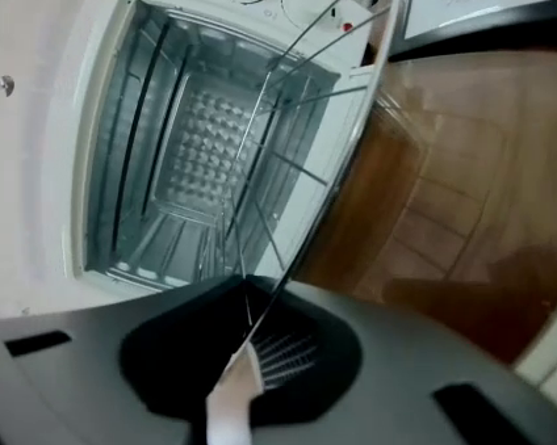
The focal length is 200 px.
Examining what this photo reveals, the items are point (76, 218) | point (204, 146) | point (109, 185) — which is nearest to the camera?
point (76, 218)

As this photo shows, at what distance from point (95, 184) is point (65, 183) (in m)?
0.049

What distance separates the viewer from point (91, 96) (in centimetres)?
9.9

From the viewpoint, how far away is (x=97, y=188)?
0.561 feet

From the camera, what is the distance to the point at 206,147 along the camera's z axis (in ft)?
1.225

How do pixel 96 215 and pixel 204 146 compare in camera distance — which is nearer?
pixel 96 215

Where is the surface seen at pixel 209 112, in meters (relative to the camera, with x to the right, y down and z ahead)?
(-0.135, -0.218, 0.337)

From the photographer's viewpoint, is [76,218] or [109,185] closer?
[76,218]

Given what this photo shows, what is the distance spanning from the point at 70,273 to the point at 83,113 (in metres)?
0.184

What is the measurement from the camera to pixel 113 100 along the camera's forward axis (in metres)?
0.136

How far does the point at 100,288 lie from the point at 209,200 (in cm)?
28.8

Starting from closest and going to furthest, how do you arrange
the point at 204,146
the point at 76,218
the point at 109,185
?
the point at 76,218 < the point at 109,185 < the point at 204,146

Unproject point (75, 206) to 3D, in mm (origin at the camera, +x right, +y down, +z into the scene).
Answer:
(-197, -4, 136)

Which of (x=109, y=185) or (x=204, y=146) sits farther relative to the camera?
(x=204, y=146)

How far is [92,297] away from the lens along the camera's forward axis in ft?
0.593

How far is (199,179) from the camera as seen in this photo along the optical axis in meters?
0.403

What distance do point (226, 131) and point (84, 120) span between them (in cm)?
29.2

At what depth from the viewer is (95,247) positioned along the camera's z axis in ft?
0.648

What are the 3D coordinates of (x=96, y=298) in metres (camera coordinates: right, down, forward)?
(-0.213, 0.107, 0.183)

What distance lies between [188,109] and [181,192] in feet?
0.600

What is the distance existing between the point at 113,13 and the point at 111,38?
2.2 centimetres

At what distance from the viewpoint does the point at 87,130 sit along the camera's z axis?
0.371ft

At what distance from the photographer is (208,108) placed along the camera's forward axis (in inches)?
13.07
